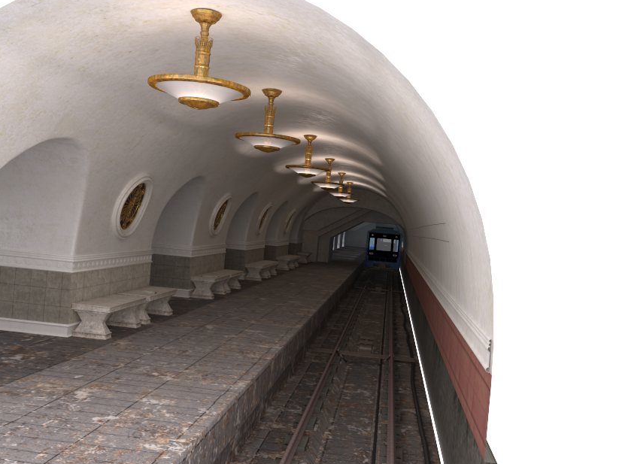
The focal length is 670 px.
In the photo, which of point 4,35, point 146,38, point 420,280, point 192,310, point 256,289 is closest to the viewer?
point 4,35

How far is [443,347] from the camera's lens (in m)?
9.37

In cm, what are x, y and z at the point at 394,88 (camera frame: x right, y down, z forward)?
(77, -130, 604)

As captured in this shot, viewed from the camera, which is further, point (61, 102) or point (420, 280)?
point (420, 280)

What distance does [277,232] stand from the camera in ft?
91.9

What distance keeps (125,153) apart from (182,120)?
1090mm

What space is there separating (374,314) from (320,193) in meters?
8.92

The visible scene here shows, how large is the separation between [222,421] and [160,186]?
6.67 m

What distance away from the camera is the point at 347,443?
32.1 ft

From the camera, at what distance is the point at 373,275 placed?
42.9m

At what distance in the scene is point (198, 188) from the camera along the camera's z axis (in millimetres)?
15447

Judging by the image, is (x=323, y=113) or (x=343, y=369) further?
(x=343, y=369)

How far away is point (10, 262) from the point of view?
33.6ft

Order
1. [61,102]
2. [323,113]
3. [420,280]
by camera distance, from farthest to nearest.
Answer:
[420,280]
[323,113]
[61,102]

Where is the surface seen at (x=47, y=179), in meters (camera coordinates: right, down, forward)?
(-3.83, -0.77, 9.85)

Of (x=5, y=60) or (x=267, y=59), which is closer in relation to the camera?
(x=5, y=60)

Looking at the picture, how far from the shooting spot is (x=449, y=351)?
27.9 ft

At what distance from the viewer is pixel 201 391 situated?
25.1ft

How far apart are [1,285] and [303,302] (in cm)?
822

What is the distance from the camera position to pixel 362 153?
51.7 ft

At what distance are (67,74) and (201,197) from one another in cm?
839

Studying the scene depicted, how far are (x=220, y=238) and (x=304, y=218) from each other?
624 inches

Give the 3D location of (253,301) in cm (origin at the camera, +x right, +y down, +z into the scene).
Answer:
(-138, 171, 1632)
